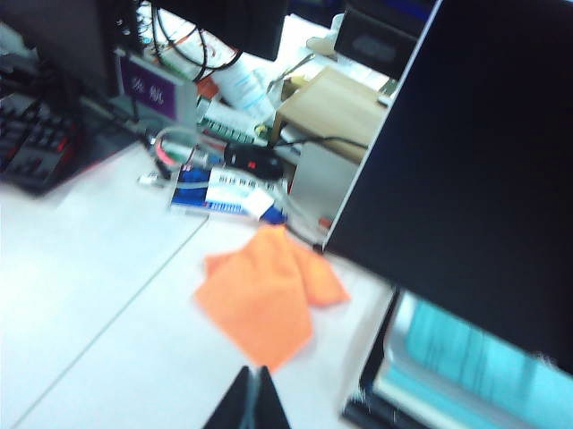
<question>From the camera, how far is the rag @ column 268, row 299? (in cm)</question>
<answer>About 58.9 centimeters from the camera.</answer>
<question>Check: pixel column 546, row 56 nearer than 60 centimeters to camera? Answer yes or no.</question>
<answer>yes</answer>
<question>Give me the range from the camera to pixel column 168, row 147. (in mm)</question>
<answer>Its depth is about 739 millimeters.</answer>
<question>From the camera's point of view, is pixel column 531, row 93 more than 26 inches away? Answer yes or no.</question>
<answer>no</answer>
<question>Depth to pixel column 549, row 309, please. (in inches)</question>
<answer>It's 15.3 inches away.</answer>
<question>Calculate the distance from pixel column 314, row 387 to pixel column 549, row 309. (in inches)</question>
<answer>It's about 12.1 inches.</answer>
